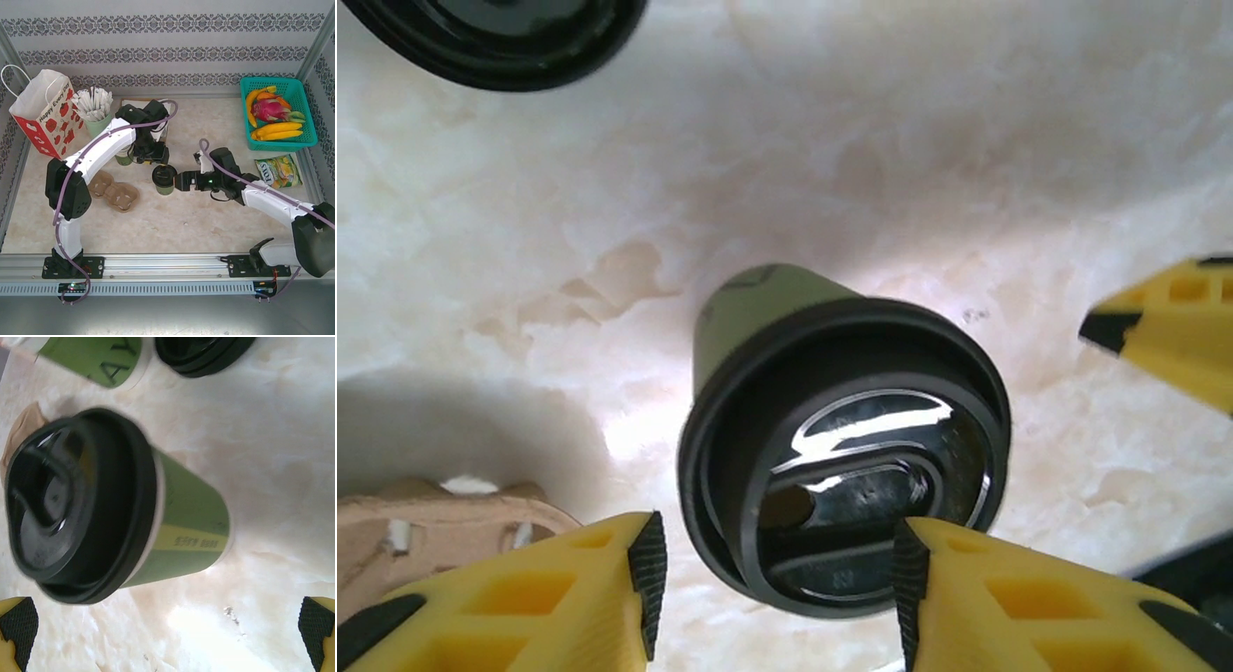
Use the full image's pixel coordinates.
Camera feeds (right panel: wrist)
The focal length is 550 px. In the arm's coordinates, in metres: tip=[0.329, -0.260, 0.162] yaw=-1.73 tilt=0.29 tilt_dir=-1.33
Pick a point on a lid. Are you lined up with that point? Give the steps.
Lid: pixel (848, 469)
Going straight down, the gripper lands at: (748, 464)
Gap right in the image ≈ 0.023 m
Gap up in the image ≈ -0.006 m
Image right, in the arm's axes = (cos(yaw), sin(yaw)) = (cos(-1.73), sin(-1.73)) = (-0.159, -0.987)
Image up, in the arm's axes = (-sin(yaw), cos(yaw)) = (0.987, -0.159)
Move = gap right · image right + gap up · image up = 0.023 · (-0.159, -0.987) + (-0.006) · (0.987, -0.159) = (-0.010, -0.022) m
New position = tip + move = (0.329, -0.260) + (-0.010, -0.022) = (0.319, -0.282) m
Length of the move = √((-0.010)² + (-0.022)²) = 0.024 m
Lined up (within 0.02 m)? 0.024 ≥ 0.02, so no
